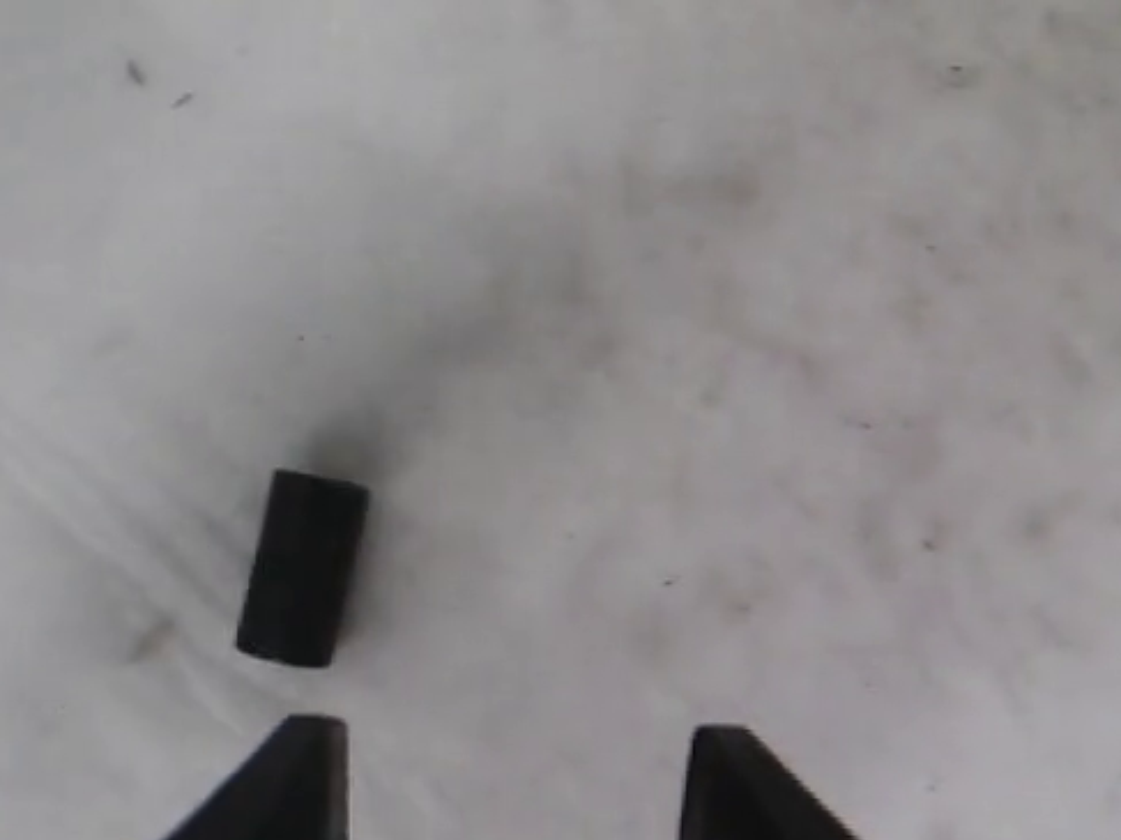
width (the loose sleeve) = 0.018 m
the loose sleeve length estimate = 0.033 m
